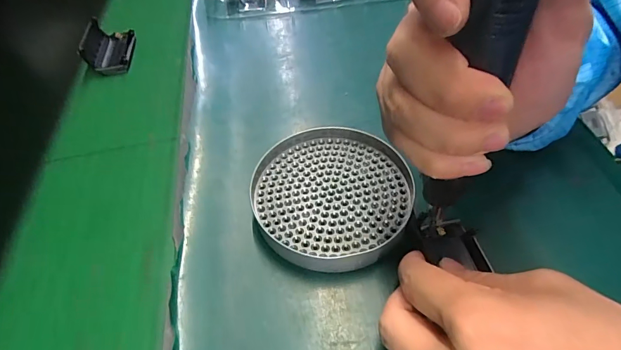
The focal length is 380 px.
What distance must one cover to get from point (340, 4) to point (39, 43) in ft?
2.185

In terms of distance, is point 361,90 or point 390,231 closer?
point 390,231

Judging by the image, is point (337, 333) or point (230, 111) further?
point (230, 111)

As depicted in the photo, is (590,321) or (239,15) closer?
(590,321)

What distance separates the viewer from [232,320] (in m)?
0.228

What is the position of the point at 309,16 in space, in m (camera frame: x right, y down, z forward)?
(-0.001, -0.194, 0.460)

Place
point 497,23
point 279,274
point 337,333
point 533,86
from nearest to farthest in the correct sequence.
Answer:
point 497,23
point 533,86
point 337,333
point 279,274

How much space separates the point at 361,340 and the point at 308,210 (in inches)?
3.58

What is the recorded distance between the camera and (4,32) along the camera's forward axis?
28.34 inches

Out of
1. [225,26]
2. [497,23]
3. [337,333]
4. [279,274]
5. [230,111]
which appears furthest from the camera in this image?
[225,26]

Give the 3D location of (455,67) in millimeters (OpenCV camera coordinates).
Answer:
(59, -44, 152)

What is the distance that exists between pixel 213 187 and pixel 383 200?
13.1 centimetres

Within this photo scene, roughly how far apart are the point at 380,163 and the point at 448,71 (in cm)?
14.2

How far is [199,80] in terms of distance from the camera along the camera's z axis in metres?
0.374

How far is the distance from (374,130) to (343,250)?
0.425 ft

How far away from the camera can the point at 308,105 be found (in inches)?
14.01

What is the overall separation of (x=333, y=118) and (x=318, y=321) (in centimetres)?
18.3

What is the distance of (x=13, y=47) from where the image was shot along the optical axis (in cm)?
74.0

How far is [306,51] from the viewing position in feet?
1.374

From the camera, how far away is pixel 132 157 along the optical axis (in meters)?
0.337

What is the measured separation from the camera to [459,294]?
6.47 inches

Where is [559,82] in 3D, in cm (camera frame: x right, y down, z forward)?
(11.4, -4.2, 17.2)

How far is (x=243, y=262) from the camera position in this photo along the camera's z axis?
251 mm
